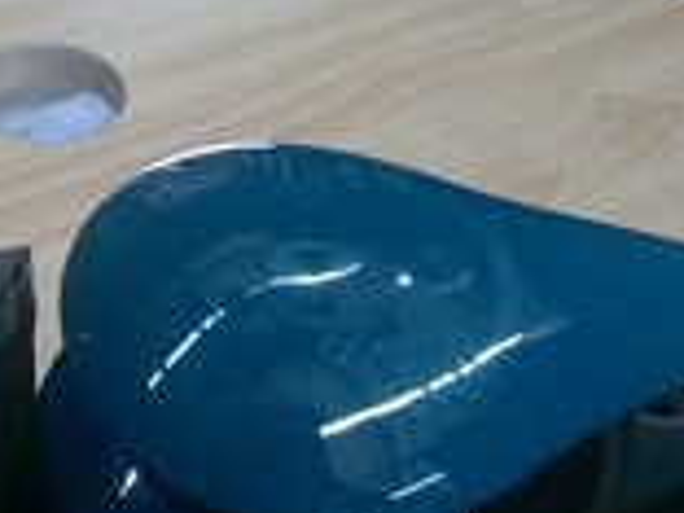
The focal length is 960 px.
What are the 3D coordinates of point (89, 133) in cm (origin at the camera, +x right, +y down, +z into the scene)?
(-7.8, -3.8, 28.9)

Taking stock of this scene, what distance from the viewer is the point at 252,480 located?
0.065 meters

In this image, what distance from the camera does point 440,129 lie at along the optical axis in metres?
0.322

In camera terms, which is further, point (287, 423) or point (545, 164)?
point (545, 164)

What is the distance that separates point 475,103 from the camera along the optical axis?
335mm

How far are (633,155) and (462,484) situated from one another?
0.282 metres

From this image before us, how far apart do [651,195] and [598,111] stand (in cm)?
3.9

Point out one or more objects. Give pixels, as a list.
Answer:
- blue cap (366, 352)

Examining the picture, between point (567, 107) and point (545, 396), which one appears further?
point (567, 107)

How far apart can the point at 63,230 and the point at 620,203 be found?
17.1 cm

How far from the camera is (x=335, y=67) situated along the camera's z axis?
33.2cm

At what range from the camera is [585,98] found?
0.350 metres

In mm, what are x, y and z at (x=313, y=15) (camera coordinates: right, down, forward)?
(-12, -86, 350)

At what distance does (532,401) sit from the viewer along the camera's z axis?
72mm

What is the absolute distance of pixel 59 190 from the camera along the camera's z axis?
26.7cm

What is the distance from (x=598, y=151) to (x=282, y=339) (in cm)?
28.0

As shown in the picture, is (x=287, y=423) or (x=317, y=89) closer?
(x=287, y=423)

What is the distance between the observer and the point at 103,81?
0.307 metres
